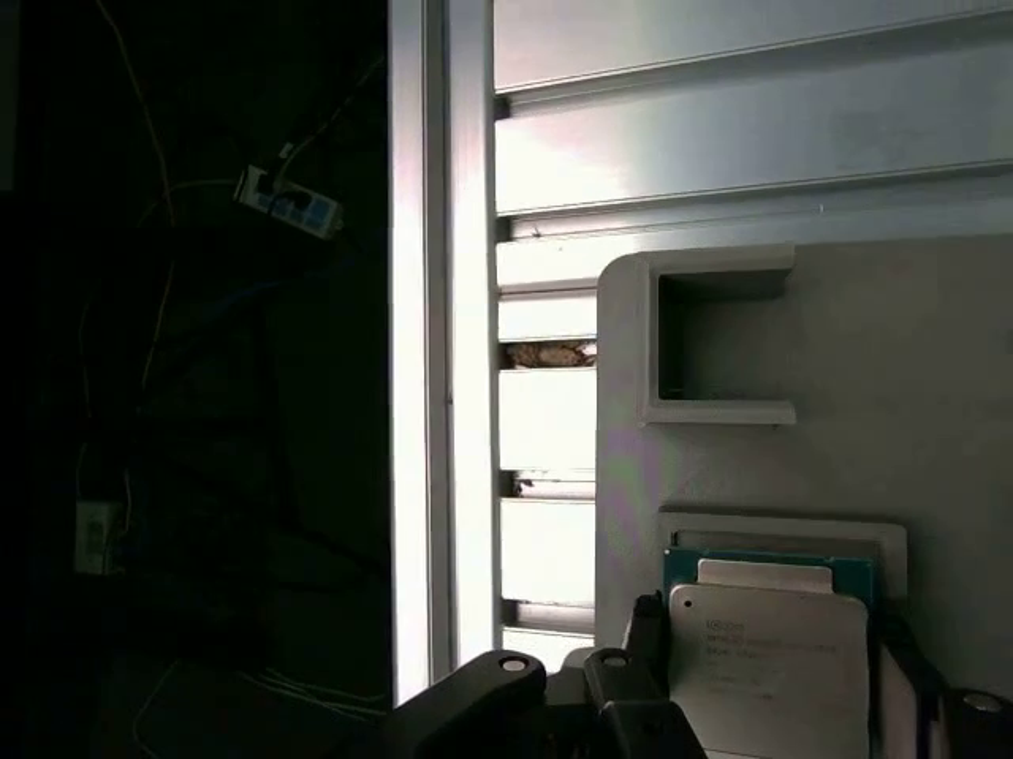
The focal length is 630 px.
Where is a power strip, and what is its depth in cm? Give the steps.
Location: (322, 214)
Edges: (282, 222), (298, 185)
Size in the image = √((298 - 282)² + (222 - 185)²) = 40 px
Real size ≈ 7.0 cm
Depth = focal length × real size / size in the image = 630 × 7.0 / 40 = 110.2 cm
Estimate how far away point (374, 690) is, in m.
1.048
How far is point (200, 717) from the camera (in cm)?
117.3
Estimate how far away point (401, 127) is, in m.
0.185
